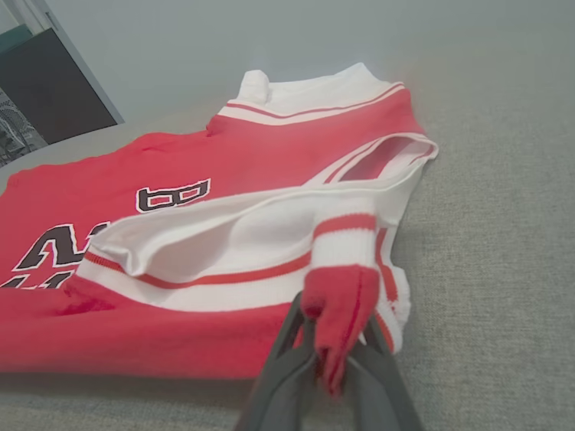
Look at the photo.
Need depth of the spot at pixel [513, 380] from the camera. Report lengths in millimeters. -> 117 millimeters.
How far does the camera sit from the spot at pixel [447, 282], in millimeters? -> 150 millimeters.
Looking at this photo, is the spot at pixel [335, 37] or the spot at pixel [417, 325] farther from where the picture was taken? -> The spot at pixel [335, 37].
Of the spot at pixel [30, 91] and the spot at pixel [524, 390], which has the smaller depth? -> The spot at pixel [524, 390].
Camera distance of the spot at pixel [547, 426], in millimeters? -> 105 millimeters.
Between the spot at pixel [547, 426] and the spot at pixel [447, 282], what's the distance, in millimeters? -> 61 millimeters.
